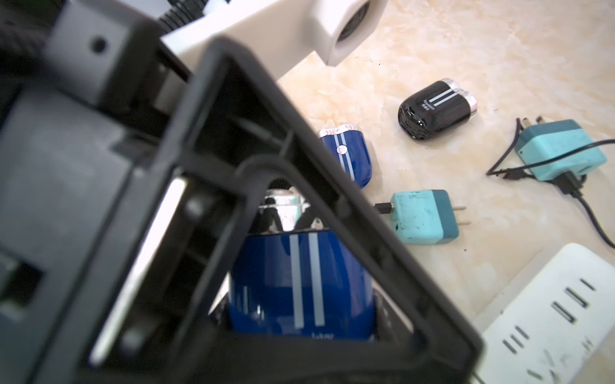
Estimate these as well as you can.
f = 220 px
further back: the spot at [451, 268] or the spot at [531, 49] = the spot at [531, 49]
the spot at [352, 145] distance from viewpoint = 21.9 centimetres
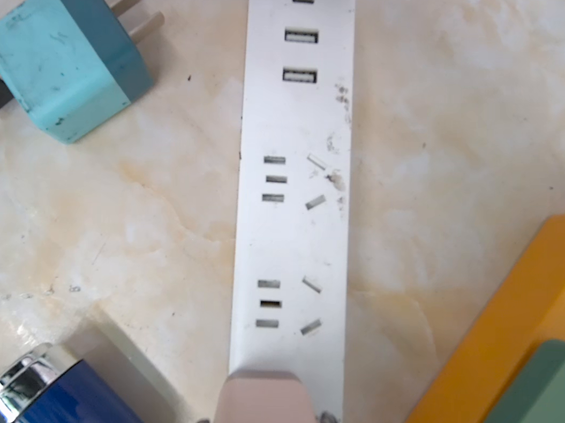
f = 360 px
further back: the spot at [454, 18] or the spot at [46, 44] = the spot at [454, 18]
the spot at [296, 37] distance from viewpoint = 14.2 centimetres
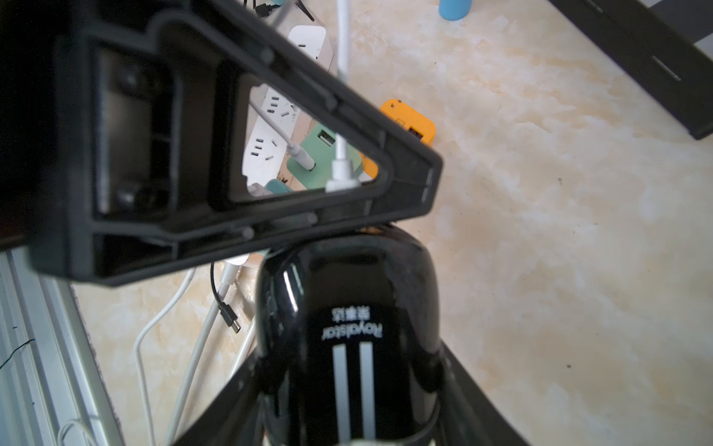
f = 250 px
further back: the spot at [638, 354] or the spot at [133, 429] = the spot at [133, 429]
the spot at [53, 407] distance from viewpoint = 23.5 centimetres
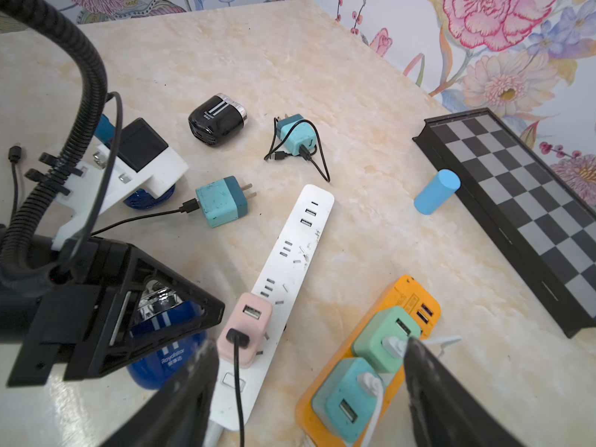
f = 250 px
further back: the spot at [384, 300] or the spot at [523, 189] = the spot at [523, 189]
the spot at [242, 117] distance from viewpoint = 34.0 centimetres
